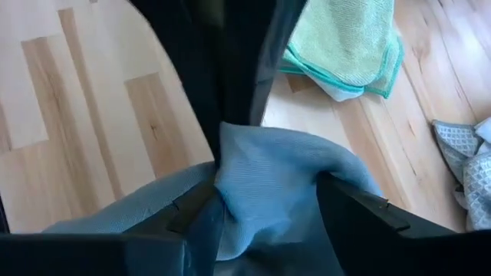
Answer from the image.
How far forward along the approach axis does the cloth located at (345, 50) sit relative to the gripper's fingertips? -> around 19.5 centimetres
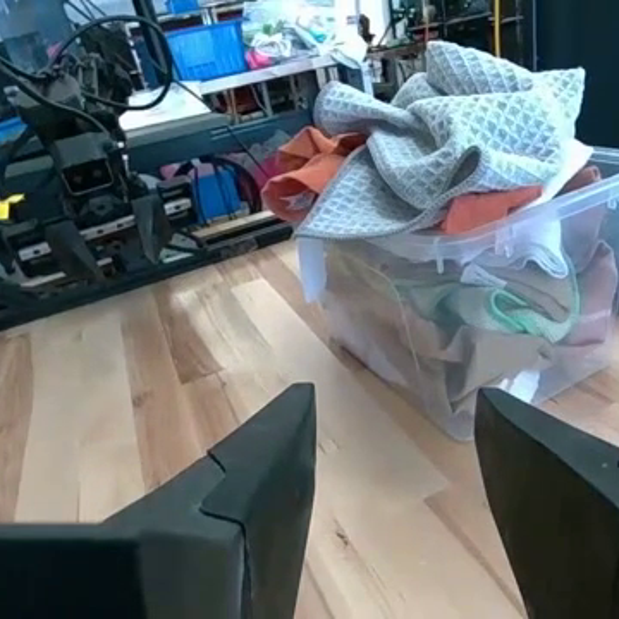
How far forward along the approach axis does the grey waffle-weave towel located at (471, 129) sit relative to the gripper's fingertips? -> around 21.1 centimetres
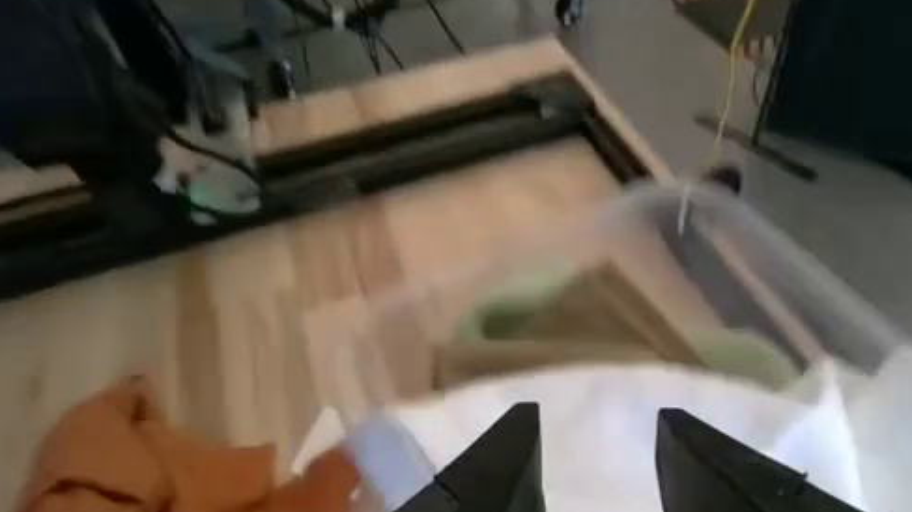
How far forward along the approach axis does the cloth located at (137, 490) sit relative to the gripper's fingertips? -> around 13.3 centimetres
